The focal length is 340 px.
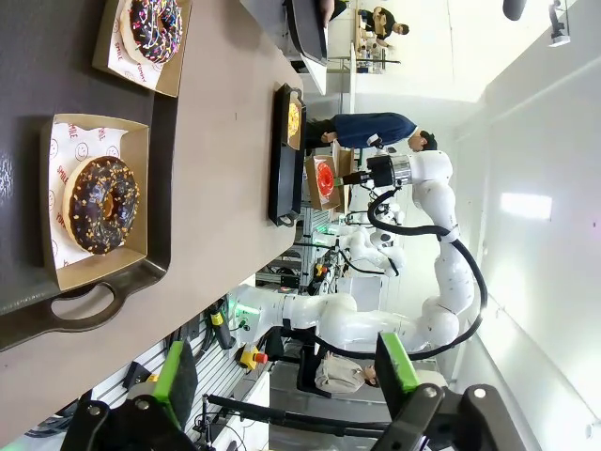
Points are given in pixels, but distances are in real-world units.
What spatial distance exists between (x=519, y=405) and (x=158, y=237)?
2937 mm

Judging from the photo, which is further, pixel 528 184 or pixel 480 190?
pixel 480 190

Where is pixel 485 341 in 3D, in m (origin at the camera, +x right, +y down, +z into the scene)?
(2.065, 1.179, 3.150)

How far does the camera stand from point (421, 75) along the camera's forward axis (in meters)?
3.917

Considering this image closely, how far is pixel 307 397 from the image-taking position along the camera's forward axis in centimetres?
400.7

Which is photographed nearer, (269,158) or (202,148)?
(202,148)

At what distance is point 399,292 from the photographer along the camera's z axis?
438.5 centimetres

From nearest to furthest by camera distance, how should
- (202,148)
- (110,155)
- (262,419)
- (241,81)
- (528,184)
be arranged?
(110,155)
(202,148)
(241,81)
(262,419)
(528,184)

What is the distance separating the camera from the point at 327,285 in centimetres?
311.7

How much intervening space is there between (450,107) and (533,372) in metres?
3.382

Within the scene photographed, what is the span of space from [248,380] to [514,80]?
11.894 ft

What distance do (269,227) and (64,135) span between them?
0.706 m

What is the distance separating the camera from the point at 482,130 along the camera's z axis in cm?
389.3

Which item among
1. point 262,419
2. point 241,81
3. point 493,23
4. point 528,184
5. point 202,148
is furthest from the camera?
point 493,23

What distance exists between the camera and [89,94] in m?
0.276

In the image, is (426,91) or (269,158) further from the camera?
(426,91)

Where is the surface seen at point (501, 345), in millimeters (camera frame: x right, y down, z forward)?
(1983, 1081, 2719)

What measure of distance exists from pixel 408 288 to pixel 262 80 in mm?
4071

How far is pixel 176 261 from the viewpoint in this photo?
48.5cm

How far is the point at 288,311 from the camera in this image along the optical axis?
1.082 m

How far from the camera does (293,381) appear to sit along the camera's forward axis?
13.490ft

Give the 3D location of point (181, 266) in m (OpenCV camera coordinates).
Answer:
(-0.173, 0.052, 0.500)

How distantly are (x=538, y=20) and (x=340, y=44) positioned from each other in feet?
8.723
